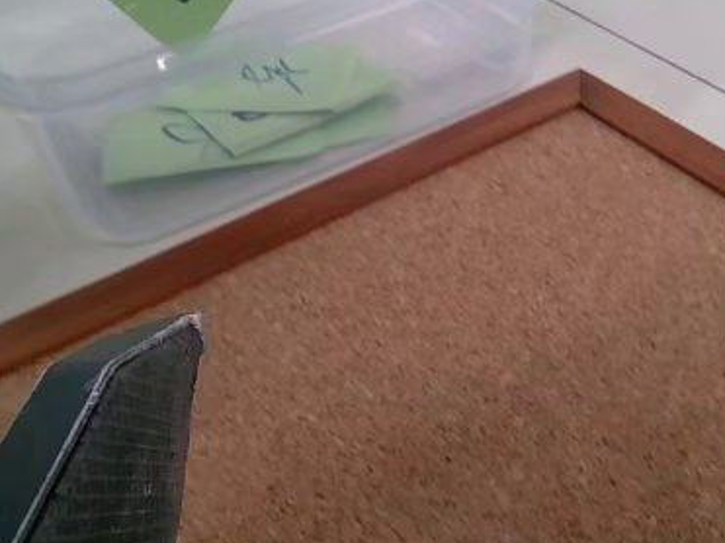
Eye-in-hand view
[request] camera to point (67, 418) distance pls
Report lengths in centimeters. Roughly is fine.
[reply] Around 7 centimeters.
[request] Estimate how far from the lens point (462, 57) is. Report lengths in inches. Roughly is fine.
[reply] That's 13 inches.
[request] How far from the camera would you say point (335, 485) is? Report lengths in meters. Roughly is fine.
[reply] 0.18 meters, roughly.
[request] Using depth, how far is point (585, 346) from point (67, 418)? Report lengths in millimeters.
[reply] Somewhere around 158 millimeters.
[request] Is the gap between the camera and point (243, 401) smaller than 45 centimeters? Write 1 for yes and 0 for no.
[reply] 1
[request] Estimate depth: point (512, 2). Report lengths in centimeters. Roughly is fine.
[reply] Somewhere near 35 centimeters.
